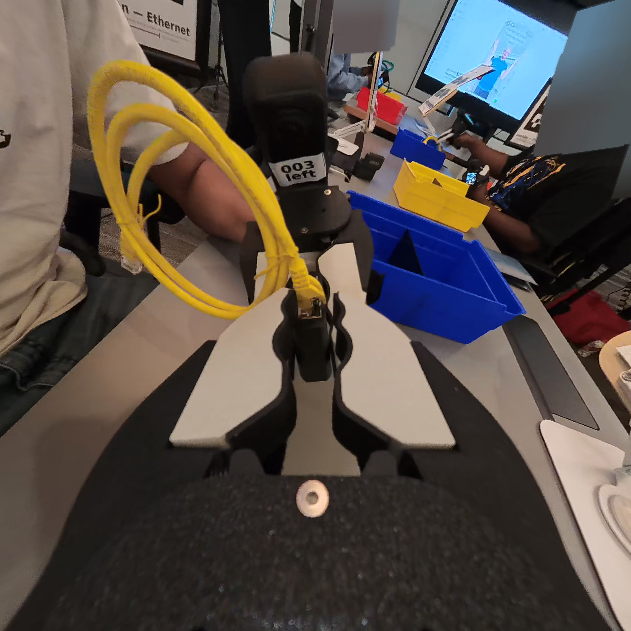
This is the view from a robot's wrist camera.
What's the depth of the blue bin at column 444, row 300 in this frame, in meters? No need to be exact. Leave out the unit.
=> 0.38
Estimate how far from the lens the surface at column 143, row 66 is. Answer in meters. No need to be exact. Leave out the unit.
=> 0.09
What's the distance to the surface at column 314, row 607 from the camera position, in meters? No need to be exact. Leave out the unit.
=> 0.04
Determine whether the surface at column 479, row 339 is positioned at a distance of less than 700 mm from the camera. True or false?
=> true
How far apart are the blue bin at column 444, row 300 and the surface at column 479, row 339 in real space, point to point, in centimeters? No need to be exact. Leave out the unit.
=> 16
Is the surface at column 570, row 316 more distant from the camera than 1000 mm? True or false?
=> true
